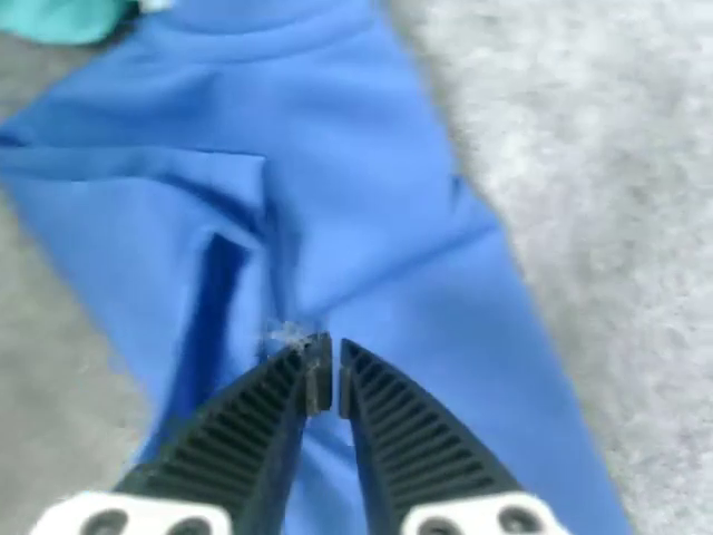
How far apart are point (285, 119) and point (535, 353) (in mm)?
128

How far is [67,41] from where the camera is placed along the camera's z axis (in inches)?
5.63

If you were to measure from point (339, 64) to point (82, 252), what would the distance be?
0.353ft

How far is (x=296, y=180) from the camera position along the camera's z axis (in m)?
0.17

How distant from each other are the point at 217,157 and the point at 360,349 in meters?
0.08

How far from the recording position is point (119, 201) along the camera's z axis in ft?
0.55

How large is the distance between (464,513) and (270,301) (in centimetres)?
12.0

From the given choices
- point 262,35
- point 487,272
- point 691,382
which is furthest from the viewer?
point 691,382

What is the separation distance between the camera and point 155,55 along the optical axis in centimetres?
15.5

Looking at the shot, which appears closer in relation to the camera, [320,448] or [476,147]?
[476,147]

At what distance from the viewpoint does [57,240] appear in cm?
17.1

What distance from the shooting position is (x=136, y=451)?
20.0 centimetres

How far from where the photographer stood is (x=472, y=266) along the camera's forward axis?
0.604 ft

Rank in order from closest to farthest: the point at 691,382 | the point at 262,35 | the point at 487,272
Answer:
1. the point at 262,35
2. the point at 487,272
3. the point at 691,382

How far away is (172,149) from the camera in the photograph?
16.4 centimetres

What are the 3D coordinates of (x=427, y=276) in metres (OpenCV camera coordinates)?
(0.022, 0.003, 0.184)

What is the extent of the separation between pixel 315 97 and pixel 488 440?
150 mm

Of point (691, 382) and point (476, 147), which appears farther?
point (691, 382)

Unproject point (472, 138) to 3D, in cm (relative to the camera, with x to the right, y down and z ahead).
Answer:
(3.6, -4.4, 17.0)

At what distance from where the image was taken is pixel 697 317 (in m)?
0.20

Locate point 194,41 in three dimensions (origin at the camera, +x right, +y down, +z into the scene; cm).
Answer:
(-5.3, -6.9, 15.5)

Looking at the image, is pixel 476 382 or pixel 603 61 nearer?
pixel 603 61

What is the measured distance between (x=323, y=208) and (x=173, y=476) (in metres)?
0.11
